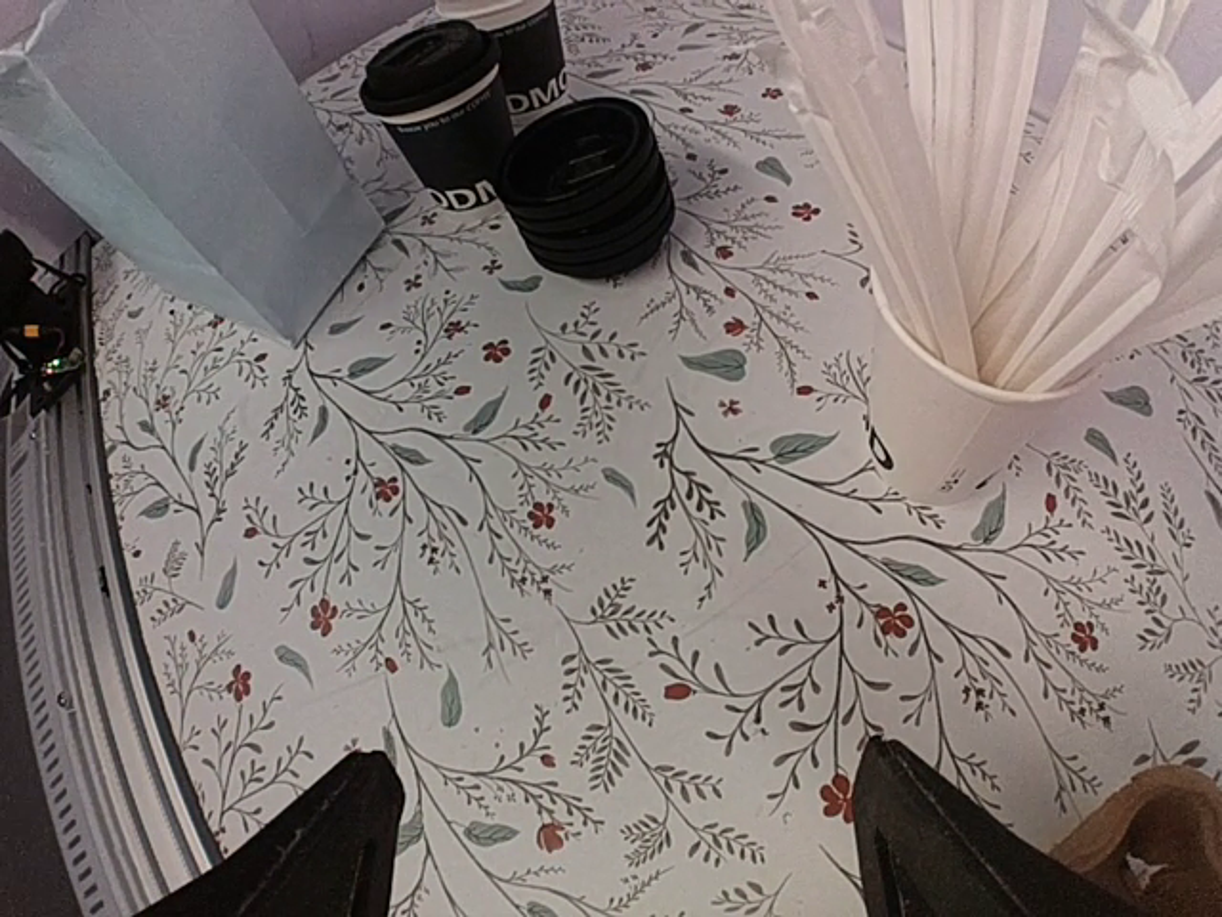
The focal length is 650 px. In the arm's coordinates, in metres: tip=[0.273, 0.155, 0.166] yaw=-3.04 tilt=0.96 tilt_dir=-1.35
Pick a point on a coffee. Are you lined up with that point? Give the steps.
Coffee: pixel (434, 90)
Spot straight below the gripper: (691, 783)
Error right in the picture: about -0.104 m
Error up in the picture: about 0.327 m
Picture right, in the arm's axes = (cos(yaw), sin(yaw)) = (cos(-3.04), sin(-3.04)) = (-0.995, -0.101)
Picture up, in the arm's axes = (-sin(yaw), cos(yaw)) = (0.101, -0.995)
Move = error right * picture right + error up * picture up = -0.104 * (-0.995, -0.101) + 0.327 * (0.101, -0.995) = (0.137, -0.315) m
Target = tip + move = (0.273, 0.155) + (0.137, -0.315) = (0.410, -0.160) m
Distance to move = sqrt(0.137^2 + (-0.315)^2) = 0.344 m
Lined up (within 0.02 m)? 0.344 >= 0.02, so no
